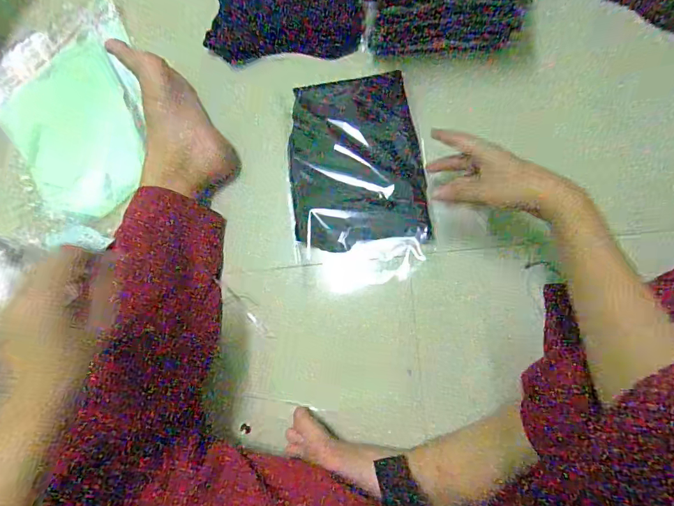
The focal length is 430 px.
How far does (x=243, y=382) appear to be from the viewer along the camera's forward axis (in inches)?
18.99

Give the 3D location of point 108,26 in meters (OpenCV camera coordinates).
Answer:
(-0.309, -0.306, 0.581)

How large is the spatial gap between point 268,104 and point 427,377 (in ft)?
1.225

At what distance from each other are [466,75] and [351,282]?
0.898ft

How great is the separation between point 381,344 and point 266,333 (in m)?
0.132

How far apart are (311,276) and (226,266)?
0.344ft

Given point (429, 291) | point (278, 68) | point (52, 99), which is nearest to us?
point (429, 291)

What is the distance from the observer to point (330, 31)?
1.689 feet

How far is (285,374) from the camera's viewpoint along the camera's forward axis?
19.09 inches

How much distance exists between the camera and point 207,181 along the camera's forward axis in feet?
1.675

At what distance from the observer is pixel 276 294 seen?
1.639 feet

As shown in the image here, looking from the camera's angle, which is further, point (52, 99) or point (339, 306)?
point (52, 99)

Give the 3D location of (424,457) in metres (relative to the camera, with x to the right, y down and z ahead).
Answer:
(0.087, 0.203, 0.425)

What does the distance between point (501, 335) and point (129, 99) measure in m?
0.554

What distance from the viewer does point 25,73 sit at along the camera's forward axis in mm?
578

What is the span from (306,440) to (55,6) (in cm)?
65.1

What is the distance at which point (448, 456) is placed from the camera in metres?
0.424

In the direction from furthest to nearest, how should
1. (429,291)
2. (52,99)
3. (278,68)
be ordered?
(52,99) > (278,68) > (429,291)

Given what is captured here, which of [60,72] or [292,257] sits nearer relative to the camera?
[292,257]

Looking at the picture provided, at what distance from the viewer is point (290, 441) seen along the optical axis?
454mm

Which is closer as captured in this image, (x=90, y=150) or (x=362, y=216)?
(x=362, y=216)

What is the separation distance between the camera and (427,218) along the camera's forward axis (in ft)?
1.574

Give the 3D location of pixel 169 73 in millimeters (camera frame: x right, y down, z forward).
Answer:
(-193, -207, 495)
